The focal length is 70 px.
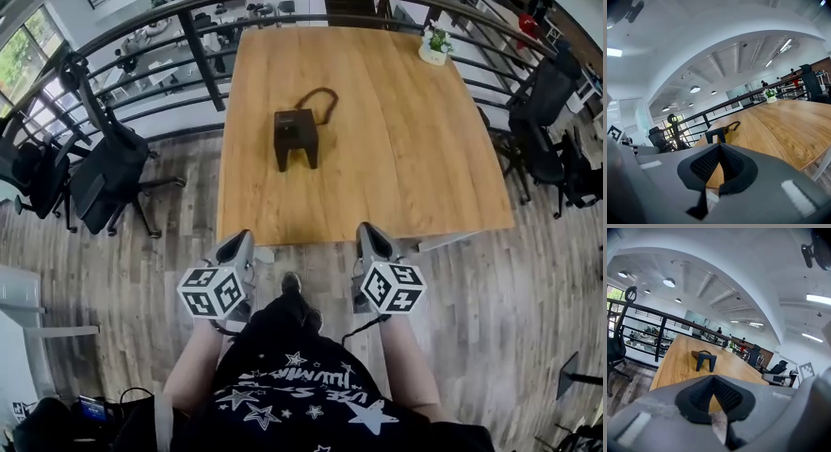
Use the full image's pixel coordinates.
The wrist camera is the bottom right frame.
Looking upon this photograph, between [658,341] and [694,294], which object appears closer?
[658,341]

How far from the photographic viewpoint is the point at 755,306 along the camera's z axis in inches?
65.05

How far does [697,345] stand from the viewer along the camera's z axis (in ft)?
2.385

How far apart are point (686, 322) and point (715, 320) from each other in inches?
223.15

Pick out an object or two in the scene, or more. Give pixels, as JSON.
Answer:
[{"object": "telephone", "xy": [706, 359]}]

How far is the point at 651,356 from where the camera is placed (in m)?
0.839

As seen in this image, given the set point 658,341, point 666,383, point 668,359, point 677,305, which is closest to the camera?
point 666,383

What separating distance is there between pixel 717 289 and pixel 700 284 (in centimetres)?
113.7

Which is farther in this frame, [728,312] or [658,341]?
[728,312]

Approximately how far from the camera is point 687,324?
962mm

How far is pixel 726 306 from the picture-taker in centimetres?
502.8

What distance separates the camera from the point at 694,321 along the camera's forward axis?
584.7cm

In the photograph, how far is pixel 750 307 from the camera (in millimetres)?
3508

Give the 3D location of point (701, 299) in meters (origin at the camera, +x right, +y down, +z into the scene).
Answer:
(-1.480, -3.621, 5.141)

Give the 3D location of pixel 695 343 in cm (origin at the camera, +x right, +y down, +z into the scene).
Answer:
(-27.9, 3.9, 75.7)

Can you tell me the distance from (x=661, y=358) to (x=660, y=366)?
1.141 m

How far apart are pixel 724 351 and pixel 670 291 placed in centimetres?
605.9

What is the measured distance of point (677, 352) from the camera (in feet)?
1.265
